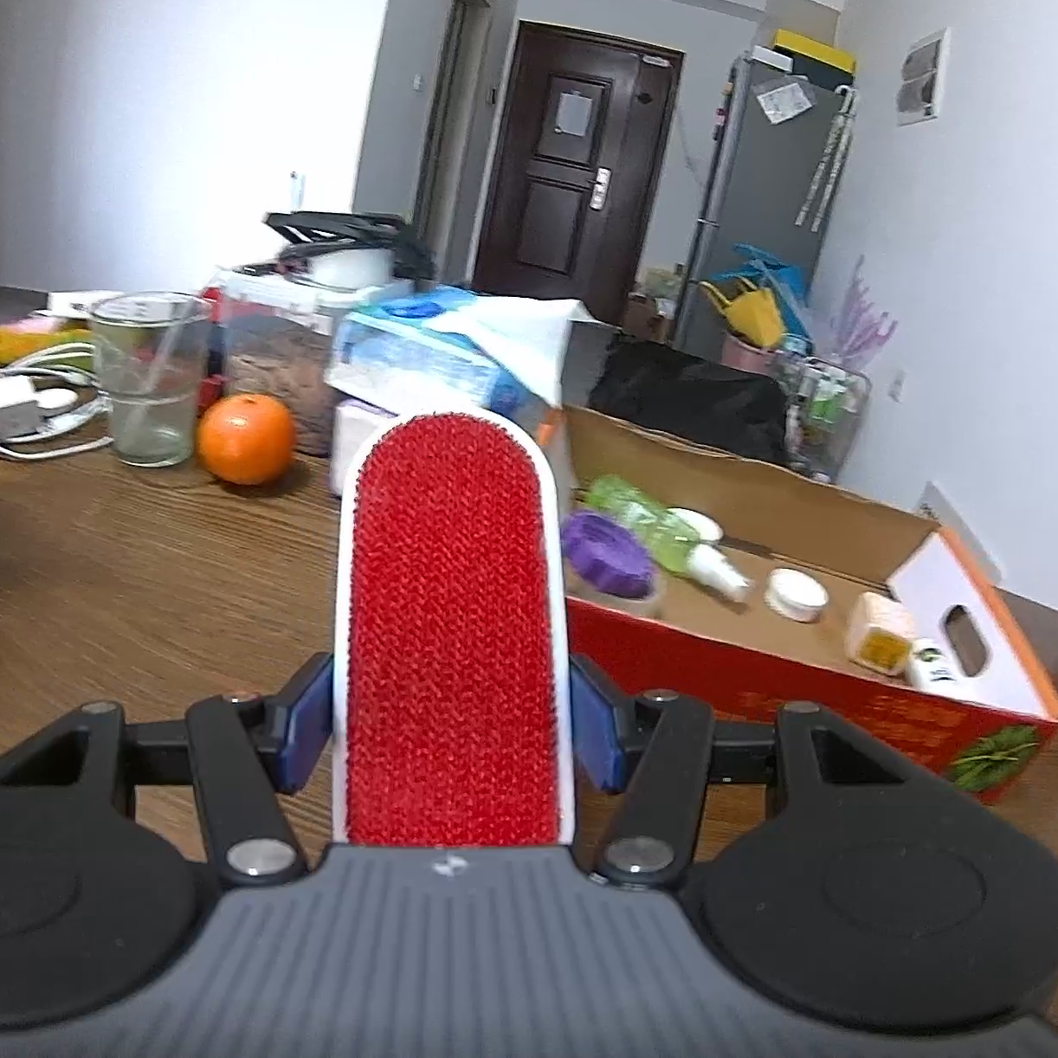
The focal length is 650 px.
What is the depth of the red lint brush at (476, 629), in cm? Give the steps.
Physical size ≈ 4.9 cm
Edge pixels: (336, 629), (564, 629)
Size in the image = 564 - 336 = 228 px
Distance = focal length · physical size / size in the image = 650 · 4.9 / 228 = 14.0 cm
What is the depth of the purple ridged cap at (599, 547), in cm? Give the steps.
Physical size ≈ 6.0 cm
Edge pixels: (569, 517), (647, 596)
Size in the image = √((647 - 569)² + (596 - 517)²) = 111 px
Distance = focal length · physical size / size in the image = 650 · 6.0 / 111 = 35.1 cm
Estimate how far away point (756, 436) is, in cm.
142.6
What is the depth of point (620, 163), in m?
4.010
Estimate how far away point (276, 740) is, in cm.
9.8
